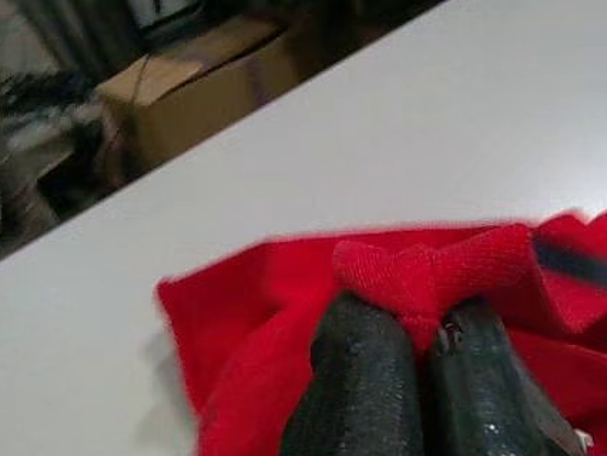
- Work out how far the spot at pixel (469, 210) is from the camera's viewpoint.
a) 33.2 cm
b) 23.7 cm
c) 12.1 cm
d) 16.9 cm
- a) 33.2 cm
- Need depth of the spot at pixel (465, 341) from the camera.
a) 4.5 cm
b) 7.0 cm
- b) 7.0 cm
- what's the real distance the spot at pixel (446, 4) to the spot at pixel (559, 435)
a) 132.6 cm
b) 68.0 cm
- b) 68.0 cm
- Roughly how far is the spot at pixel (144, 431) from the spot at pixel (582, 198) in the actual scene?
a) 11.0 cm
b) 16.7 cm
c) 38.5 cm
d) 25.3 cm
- d) 25.3 cm
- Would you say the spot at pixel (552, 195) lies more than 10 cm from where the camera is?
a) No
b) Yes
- b) Yes
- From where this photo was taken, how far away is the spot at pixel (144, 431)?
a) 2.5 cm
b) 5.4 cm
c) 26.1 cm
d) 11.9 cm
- c) 26.1 cm
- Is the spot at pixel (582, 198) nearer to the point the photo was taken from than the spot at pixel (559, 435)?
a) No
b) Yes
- a) No
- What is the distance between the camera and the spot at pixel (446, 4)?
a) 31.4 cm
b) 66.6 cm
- b) 66.6 cm
